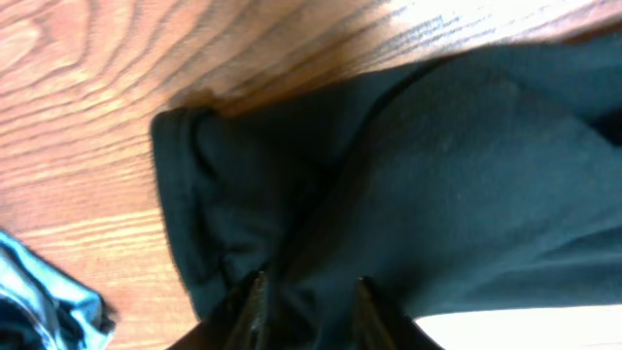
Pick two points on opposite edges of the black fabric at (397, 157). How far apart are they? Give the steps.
Physical size ≈ 10.6 cm
Opposite edges: (383, 71), (423, 314)
Size in the image = √((423 − 383)² + (314 − 71)²) = 246 px
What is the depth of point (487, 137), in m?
0.112
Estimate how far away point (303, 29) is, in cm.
13.8
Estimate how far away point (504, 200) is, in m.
0.115
